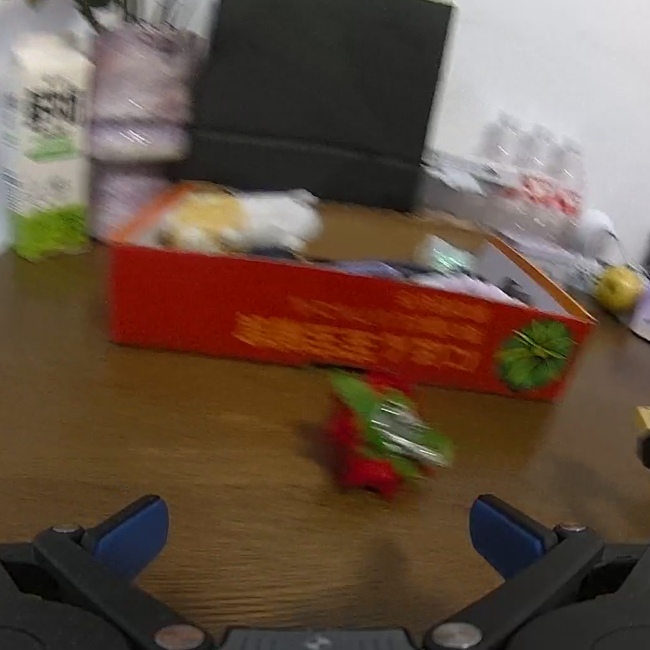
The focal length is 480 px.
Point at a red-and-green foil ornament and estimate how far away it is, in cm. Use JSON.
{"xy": [381, 433], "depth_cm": 20.7}
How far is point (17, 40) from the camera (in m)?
0.393
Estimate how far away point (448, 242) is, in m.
0.485
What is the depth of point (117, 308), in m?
0.280
